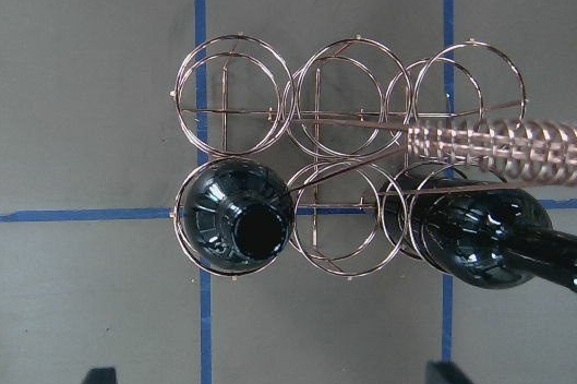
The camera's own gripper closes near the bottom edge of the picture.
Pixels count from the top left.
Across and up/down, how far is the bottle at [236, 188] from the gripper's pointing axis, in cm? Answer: left 0.9 centimeters and up 4.6 centimeters
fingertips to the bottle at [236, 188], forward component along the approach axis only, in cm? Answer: roughly 14.5 centimeters
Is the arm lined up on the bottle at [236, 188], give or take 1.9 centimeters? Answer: nope
